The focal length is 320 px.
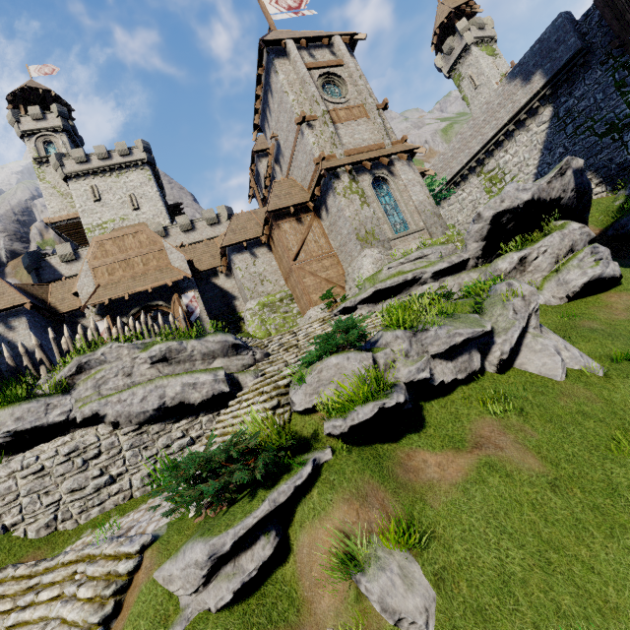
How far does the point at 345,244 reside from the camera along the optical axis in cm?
1908

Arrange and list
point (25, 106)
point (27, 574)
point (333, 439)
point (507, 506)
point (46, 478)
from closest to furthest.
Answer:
point (507, 506) < point (333, 439) < point (27, 574) < point (46, 478) < point (25, 106)

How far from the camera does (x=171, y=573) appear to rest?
17.3ft

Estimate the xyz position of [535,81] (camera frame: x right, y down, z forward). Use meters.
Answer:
(14.79, -15.64, 21.08)

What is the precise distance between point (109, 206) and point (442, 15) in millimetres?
56485

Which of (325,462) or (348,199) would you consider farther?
(348,199)

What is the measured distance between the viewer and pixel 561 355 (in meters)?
8.02

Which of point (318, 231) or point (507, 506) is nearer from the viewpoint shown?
point (507, 506)

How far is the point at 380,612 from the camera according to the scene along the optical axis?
4.46 metres

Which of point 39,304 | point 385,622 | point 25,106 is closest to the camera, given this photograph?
point 385,622

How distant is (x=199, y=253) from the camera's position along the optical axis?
2503 cm

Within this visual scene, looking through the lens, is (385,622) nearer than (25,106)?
Yes

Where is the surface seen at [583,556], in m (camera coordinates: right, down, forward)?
(4.17, 3.76, 4.90)

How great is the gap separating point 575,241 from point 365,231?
9.33 m

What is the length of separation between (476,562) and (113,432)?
10845 mm

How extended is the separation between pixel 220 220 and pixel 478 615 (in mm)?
39052

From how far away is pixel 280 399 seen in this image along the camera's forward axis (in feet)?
26.5

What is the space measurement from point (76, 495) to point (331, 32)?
28.3 metres

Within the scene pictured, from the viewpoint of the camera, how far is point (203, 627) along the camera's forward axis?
472 centimetres

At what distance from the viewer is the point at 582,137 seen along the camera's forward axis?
20.3 meters

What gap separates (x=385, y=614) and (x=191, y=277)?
18.7m

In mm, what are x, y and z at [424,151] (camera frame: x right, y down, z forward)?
(6773, -10114, 19438)

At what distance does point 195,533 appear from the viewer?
19.0 ft
